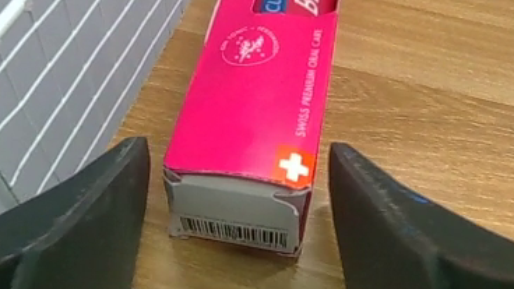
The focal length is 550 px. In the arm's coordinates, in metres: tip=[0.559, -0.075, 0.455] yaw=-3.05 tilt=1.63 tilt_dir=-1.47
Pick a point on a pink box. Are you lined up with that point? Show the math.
Pink box: pixel (242, 154)
Going straight down, the gripper lands at: (236, 152)
Gap right in the picture ≈ 0.002 m
Gap up in the picture ≈ -0.015 m
Picture right, in the arm's axes = (cos(yaw), sin(yaw)) = (cos(-3.05), sin(-3.05)) = (-0.996, -0.091)
Picture up, in the arm's axes = (-sin(yaw), cos(yaw)) = (0.091, -0.996)
Move = gap right × picture right + gap up × picture up = 0.002 × (-0.996, -0.091) + (-0.015) × (0.091, -0.996) = (-0.003, 0.015) m
Target = tip + move = (0.559, -0.075) + (-0.003, 0.015) = (0.556, -0.060) m
Distance to move = √((-0.003)² + 0.015²) = 0.015 m
Lined up (within 0.02 m)? 0.015 < 0.02, so yes
